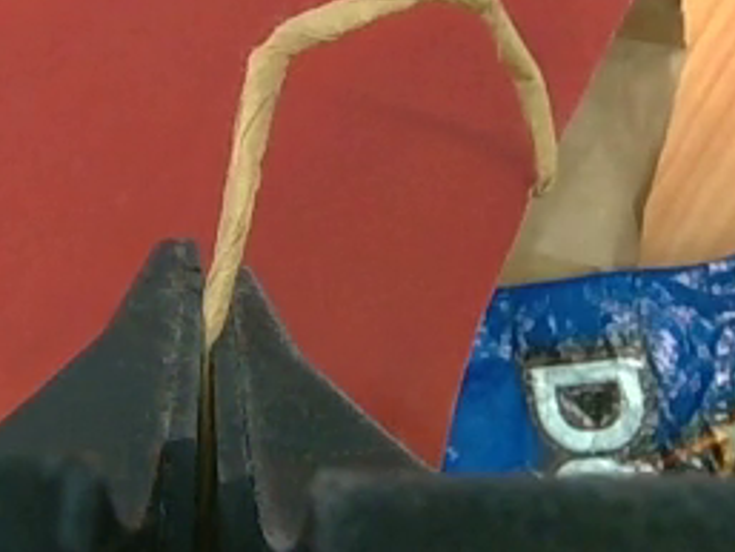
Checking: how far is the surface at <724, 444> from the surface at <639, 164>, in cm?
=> I'd say 8.7 centimeters.
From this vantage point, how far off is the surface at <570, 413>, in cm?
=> I'd say 35.5 centimeters.
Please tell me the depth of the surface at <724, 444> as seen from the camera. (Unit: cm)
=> That's 35.1 centimeters.
